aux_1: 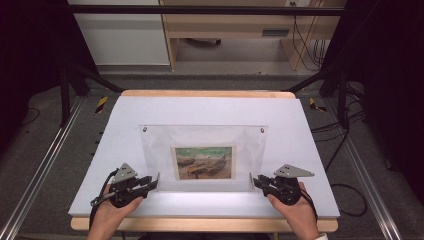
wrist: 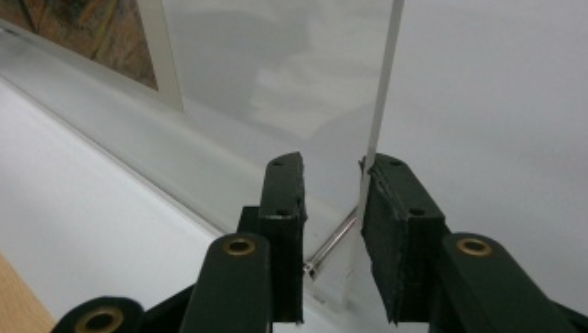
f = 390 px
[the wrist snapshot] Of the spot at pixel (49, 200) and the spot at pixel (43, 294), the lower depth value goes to the spot at pixel (43, 294).
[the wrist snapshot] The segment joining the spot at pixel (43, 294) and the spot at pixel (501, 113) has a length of two hundred twenty-five millimetres.
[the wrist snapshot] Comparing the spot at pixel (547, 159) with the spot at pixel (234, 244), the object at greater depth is the spot at pixel (547, 159).
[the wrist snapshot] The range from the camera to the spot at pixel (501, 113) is one hundred seventy-eight millimetres.
